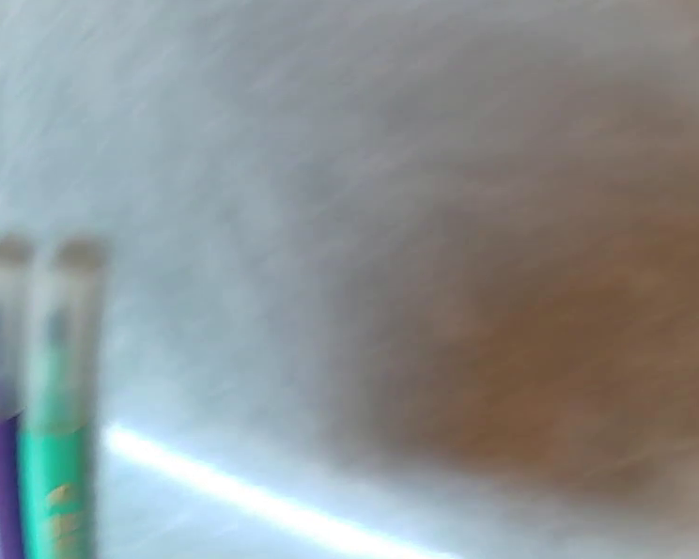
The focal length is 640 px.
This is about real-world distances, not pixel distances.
The distance from the spot at 234,512 to the spot at 579,24 is 12.6 cm.
Between the spot at 562,154 and the spot at 327,491, the distance is 8.3 cm.
The estimated depth of the spot at 579,24 from the camera is 11.0 cm.
A string stretched from the spot at 213,538 to the spot at 50,25 would measure 12.7 cm.
